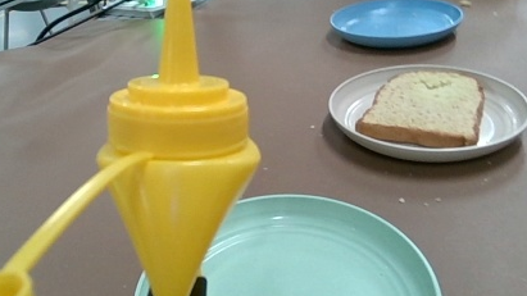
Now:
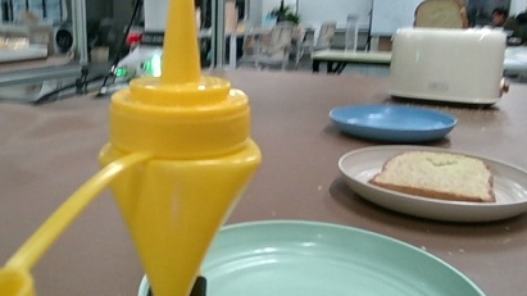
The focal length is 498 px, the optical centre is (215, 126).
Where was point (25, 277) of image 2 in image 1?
on the gripper
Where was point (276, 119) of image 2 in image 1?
[278, 28]
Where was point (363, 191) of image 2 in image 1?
[351, 136]
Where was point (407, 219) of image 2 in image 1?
[393, 161]
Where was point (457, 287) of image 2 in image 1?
[416, 264]
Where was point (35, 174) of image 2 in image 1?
[47, 142]
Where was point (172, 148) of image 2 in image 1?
moved
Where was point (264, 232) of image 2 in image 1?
[250, 208]
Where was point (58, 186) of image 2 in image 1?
[69, 155]
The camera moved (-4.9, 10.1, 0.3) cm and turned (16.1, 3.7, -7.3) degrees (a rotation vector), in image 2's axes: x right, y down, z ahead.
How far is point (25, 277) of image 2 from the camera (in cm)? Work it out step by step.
In image 1: it moves with the camera, so can't triangulate
Estimated depth ≈ 9.4 cm
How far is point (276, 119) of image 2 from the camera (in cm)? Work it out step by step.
In image 1: (278, 28)
Lens distortion: small
Without the rotation = (278, 28) rotated by (-16.1, -3.7, 7.3) degrees = (248, 176)
Parallax in y = 176 - 119 = 57 px
Pixels from centre = 176 - 126 = 50 px
Depth = (focal length · move down - pixels from centre · move ahead) / parallax = (498 · 10.1 - 50 · 0.3) / 57 = (5029.8 - 15) / 57 = 5014.8 / 57 = 88.0 cm
